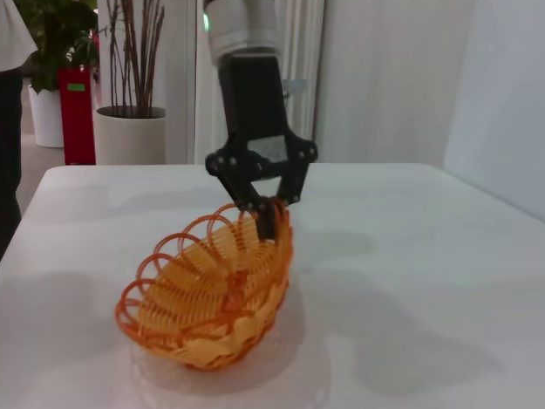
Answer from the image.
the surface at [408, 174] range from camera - 813 mm.
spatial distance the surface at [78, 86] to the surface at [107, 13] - 623 mm.
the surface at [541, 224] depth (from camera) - 636 mm.
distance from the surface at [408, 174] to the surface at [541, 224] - 221 mm.
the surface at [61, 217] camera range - 571 mm.
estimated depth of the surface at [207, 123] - 1809 mm.
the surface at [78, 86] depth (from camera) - 2794 mm.
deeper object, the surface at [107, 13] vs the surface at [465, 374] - The surface at [107, 13].
